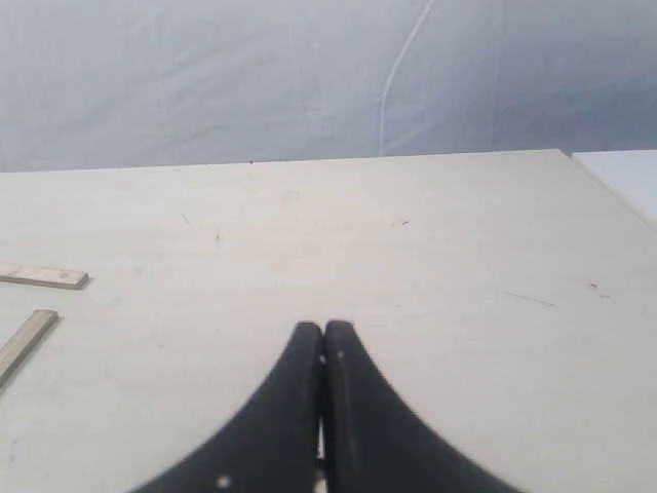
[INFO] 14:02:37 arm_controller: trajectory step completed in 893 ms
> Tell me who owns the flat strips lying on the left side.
I can't tell who owns them from a photo.
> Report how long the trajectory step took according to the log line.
The log line says the trajectory step took 893 ms.
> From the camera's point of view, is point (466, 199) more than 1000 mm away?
No.
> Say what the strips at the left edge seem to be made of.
They seem to be made of wood.
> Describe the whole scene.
A pale, mostly empty tabletop with a few small reddish and dark marks stretches towards a grey-blue sheet-like backdrop. Two flat, light brown strips lie at the left edge, partly out of view. The dark jaws of a gripper reach in from the bottom centre.
